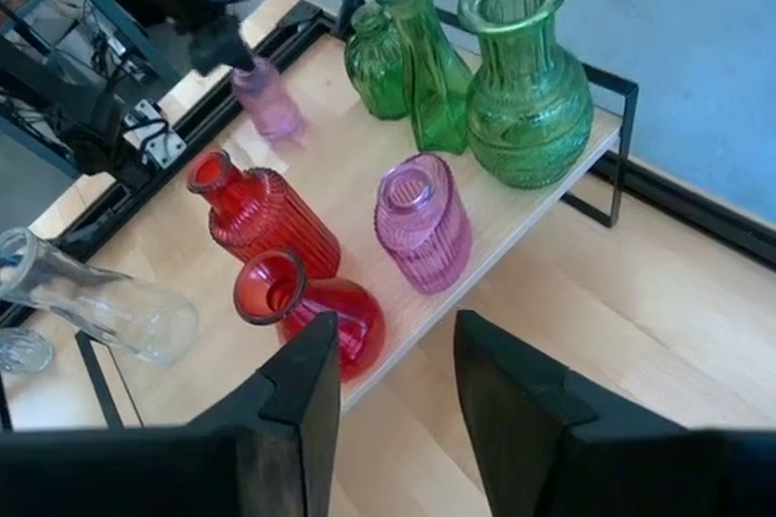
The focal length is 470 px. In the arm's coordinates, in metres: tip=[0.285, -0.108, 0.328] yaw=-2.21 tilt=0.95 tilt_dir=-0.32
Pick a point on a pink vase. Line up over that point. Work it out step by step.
Pink vase: at (423, 227)
Going straight down, the gripper lands at: (526, 468)
Offset right in the image ~ -0.017 m
Offset up in the image ~ 0.105 m
Image right, in the arm's axes = (cos(yaw), sin(yaw)) = (cos(-2.21), sin(-2.21)) = (-0.597, -0.803)
Image up, in the arm's axes = (-sin(yaw), cos(yaw)) = (0.803, -0.597)
Move = offset right * image right + offset up * image up = -0.017 * (-0.597, -0.803) + 0.105 * (0.803, -0.597) = (0.094, -0.049) m
New position = tip + move = (0.285, -0.108) + (0.094, -0.049) = (0.379, -0.157) m
Distance to move = sqrt(0.094**2 + (-0.049)**2) = 0.106 m
Already lined up (within 0.02 m)? 0.106 >= 0.02, so no
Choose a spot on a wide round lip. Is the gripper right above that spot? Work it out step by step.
Wide round lip: at (477, 23)
Going straight down, the gripper lands at: (526, 468)
Offset right in the image ~ 0.033 m, after correcting for the viewing angle (in raw pixels, the point is left of the landing spot)
Offset up in the image ~ 0.168 m
Image right, in the arm's axes = (cos(yaw), sin(yaw)) = (cos(-2.21), sin(-2.21)) = (-0.597, -0.803)
Image up, in the arm's axes = (-sin(yaw), cos(yaw)) = (0.803, -0.597)
Move = offset right * image right + offset up * image up = 0.033 * (-0.597, -0.803) + 0.168 * (0.803, -0.597) = (0.115, -0.127) m
New position = tip + move = (0.285, -0.108) + (0.115, -0.127) = (0.400, -0.235) m
Distance to move = sqrt(0.115**2 + (-0.127)**2) = 0.171 m
Lined up (within 0.02 m)? 0.171 >= 0.02, so no
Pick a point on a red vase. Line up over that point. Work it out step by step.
Red vase: at (279, 296)
Going straight down, the gripper lands at: (526, 468)
Offset right in the image ~ -0.094 m
Offset up in the image ~ 0.067 m
Image right, in the arm's axes = (cos(yaw), sin(yaw)) = (cos(-2.21), sin(-2.21)) = (-0.597, -0.803)
Image up, in the arm's axes = (-sin(yaw), cos(yaw)) = (0.803, -0.597)
Move = offset right * image right + offset up * image up = -0.094 * (-0.597, -0.803) + 0.067 * (0.803, -0.597) = (0.110, 0.035) m
New position = tip + move = (0.285, -0.108) + (0.110, 0.035) = (0.395, -0.073) m
Distance to move = sqrt(0.110**2 + 0.035**2) = 0.115 m
Already lined up (within 0.02 m)? 0.115 >= 0.02, so no
